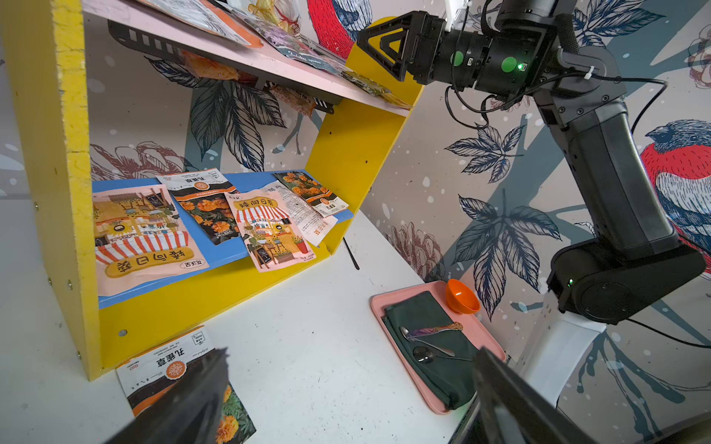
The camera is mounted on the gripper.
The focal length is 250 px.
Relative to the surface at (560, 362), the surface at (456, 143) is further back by 0.47 m.
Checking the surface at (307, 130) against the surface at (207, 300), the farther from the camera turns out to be the surface at (307, 130).
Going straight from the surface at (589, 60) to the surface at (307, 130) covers 0.67 m.
